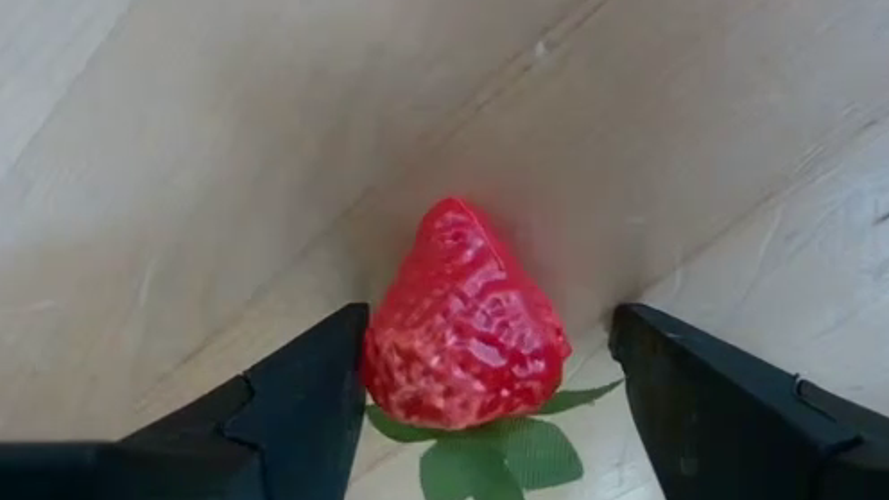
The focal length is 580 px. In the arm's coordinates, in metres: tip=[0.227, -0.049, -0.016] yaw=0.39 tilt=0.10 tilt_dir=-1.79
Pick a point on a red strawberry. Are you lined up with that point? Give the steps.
Red strawberry: at (465, 325)
Going straight down, the gripper lands at: (482, 327)
Error right in the picture ≈ -0.003 m
Error up in the picture ≈ 0.013 m
Picture right, in the arm's axes = (cos(yaw), sin(yaw)) = (cos(0.39), sin(0.39)) = (0.925, 0.380)
Picture up, in the arm's axes = (-sin(yaw), cos(yaw)) = (-0.380, 0.925)
Move = error right * picture right + error up * picture up = -0.003 * (0.925, 0.380) + 0.013 * (-0.380, 0.925) = (-0.008, 0.011) m
Target = tip + move = (0.227, -0.049) + (-0.008, 0.011) = (0.219, -0.038) m
Distance to move = sqrt((-0.008)^2 + 0.011^2) = 0.014 m
Lined up (within 0.02 m)? 0.014 < 0.02, so yes
